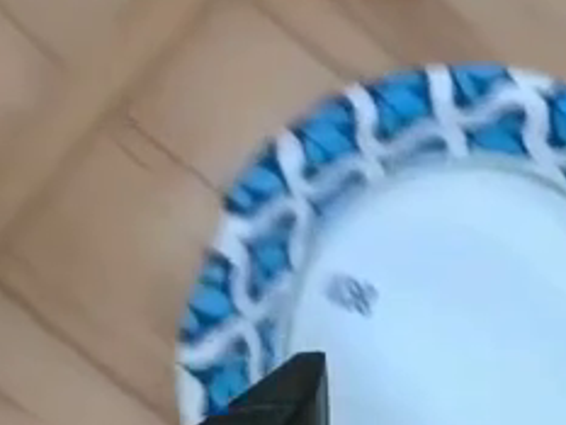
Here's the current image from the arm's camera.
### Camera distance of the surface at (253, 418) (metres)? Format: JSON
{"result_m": 0.083}

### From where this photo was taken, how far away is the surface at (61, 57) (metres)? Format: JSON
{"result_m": 0.292}

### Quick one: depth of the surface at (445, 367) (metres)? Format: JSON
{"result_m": 0.266}

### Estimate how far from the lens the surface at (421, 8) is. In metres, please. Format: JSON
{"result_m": 0.305}

